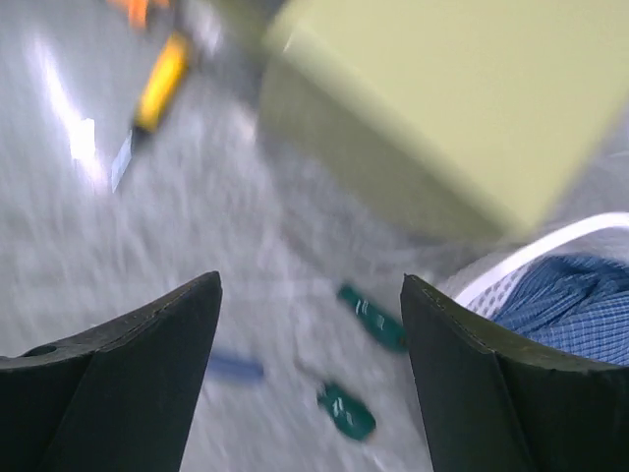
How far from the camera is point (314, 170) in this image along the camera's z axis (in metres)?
0.35

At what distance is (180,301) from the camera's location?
0.11m

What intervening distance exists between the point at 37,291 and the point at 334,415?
0.891 ft

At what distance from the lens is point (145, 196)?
0.32 m

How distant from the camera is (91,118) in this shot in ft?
1.02

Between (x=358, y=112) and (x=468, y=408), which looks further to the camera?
(x=358, y=112)

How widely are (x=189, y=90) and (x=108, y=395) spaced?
0.30 meters

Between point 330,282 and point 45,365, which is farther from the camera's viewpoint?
point 330,282

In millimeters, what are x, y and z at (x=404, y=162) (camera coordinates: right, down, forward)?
(37, -33, 177)

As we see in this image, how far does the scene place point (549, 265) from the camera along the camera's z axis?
0.39m

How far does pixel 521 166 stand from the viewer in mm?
166

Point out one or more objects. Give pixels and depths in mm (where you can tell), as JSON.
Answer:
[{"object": "blue checked cloth", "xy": [575, 315], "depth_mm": 349}, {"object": "white slotted plastic basket", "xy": [537, 248]}]

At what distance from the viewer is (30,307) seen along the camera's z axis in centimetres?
31.3

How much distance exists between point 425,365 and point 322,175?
259mm

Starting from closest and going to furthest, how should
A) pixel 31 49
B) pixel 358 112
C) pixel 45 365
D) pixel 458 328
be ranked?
pixel 45 365 → pixel 458 328 → pixel 358 112 → pixel 31 49

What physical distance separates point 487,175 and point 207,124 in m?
0.24

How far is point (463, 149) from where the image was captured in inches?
6.45

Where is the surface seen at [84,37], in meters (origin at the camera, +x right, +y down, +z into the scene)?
(-0.191, -0.157, 0.306)
